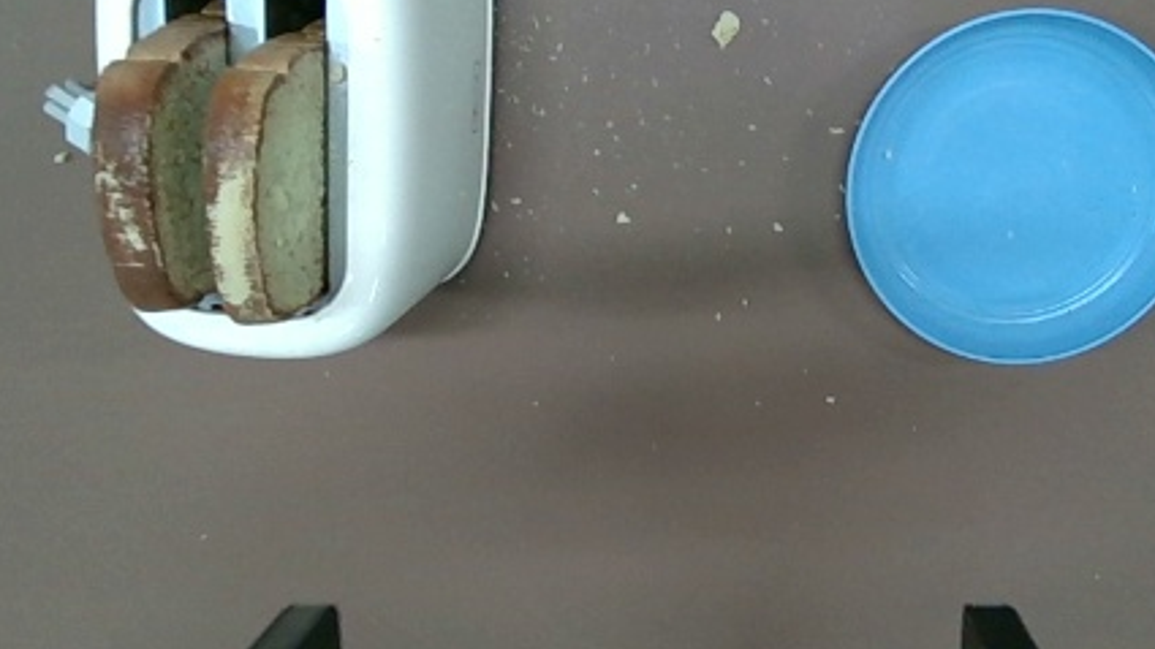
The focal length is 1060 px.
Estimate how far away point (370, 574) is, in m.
0.66
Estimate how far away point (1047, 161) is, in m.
0.59
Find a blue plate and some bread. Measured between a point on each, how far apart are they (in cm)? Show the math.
Blue plate: pixel (1028, 161), depth ~ 59.3 cm
Bread: pixel (153, 96), depth ~ 36.8 cm
Offset across the image ~ 37.3 cm
Depth offset = 59.3 - 36.8 = 22.5 cm
Distance = sqrt(offset across the image**2 + depth offset**2) = sqrt(37.3**2 + 22.5**2) = 43.6 cm
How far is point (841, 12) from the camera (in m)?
0.58
